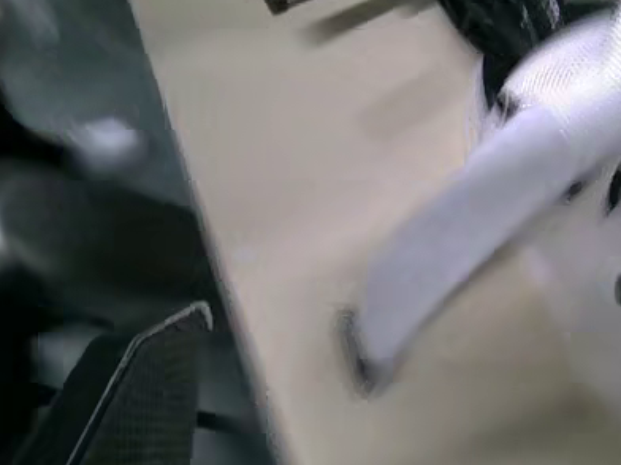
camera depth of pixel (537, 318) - 0.172 m
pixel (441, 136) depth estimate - 0.208 m
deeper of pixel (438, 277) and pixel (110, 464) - Pixel (438, 277)
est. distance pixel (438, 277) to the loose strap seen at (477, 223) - 0.017 m
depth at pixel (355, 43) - 0.231 m
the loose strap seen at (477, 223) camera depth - 0.145 m
